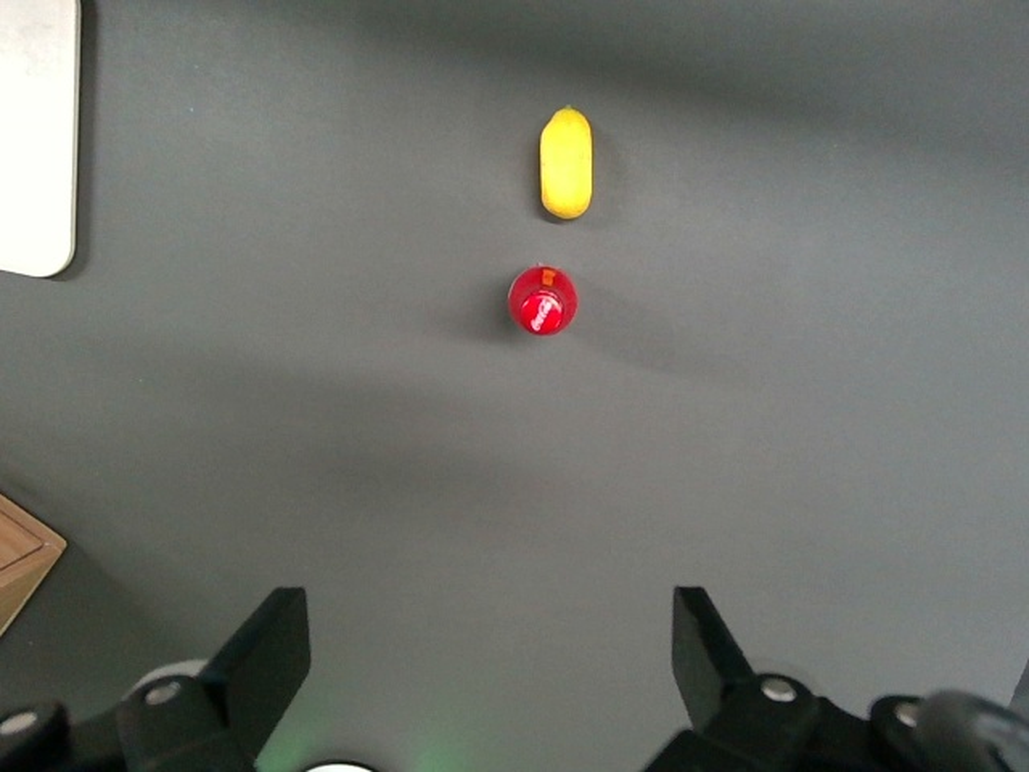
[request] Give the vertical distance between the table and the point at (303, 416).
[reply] 0.000 meters
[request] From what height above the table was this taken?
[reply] 0.564 meters
